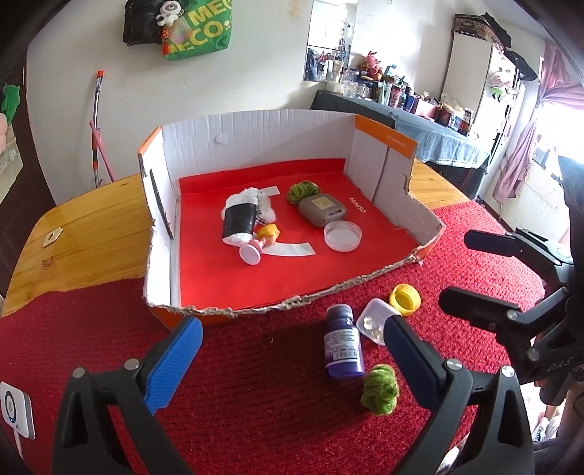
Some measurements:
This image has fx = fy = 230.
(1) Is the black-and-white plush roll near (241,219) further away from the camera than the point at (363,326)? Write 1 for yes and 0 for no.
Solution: 1
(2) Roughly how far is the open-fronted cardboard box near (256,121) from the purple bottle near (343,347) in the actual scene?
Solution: Around 27.4 centimeters.
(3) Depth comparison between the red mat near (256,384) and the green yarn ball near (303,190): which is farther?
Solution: I'd go with the green yarn ball.
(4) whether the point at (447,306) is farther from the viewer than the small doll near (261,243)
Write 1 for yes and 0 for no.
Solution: 0
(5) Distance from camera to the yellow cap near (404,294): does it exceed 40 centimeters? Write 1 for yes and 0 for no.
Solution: 0
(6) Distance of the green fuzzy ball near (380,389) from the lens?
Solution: 12.0 centimeters from the camera.
